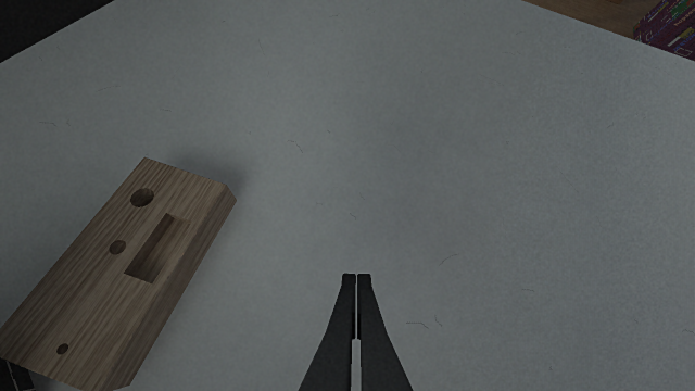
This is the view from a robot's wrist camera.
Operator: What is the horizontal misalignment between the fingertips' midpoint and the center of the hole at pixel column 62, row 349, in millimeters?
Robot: Around 159 millimeters
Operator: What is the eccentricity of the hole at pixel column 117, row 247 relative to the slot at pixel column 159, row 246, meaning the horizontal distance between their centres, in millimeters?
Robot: Around 25 millimeters
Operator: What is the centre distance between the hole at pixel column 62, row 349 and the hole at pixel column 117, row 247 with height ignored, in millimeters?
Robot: Around 56 millimeters
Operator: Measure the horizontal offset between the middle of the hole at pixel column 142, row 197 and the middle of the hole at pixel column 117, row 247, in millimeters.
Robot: Around 35 millimeters
